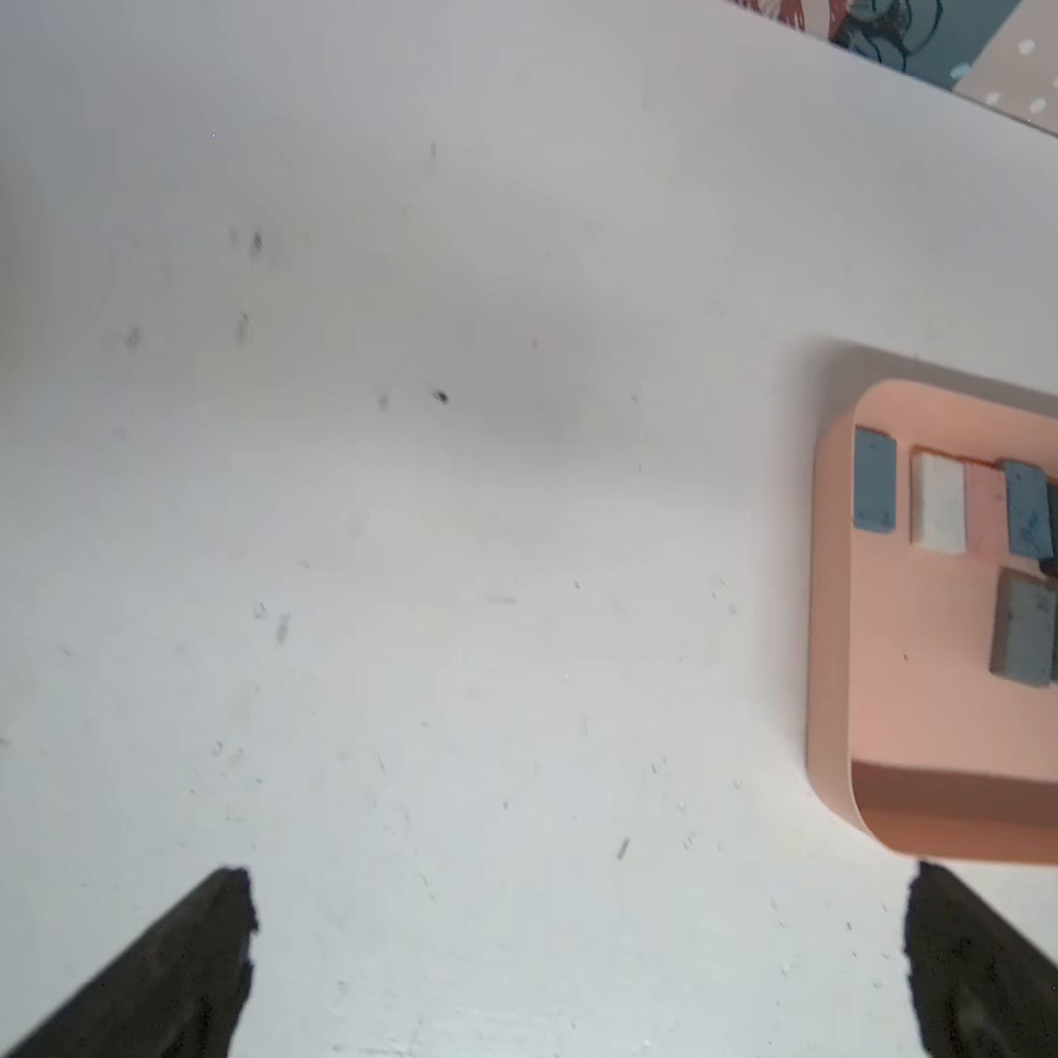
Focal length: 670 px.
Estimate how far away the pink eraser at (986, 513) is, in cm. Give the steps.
Physical size ≈ 4.6 cm
Edge pixels: (985, 464), (987, 560)
Size in pixels = √((987 - 985)² + (560 - 464)²) = 96 px
Distance from the camera = focal length × physical size / size in pixels = 670 × 4.6 / 96 = 32.1 cm
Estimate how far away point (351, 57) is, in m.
0.314
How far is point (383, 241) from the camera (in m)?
0.299
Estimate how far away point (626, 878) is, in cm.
27.0
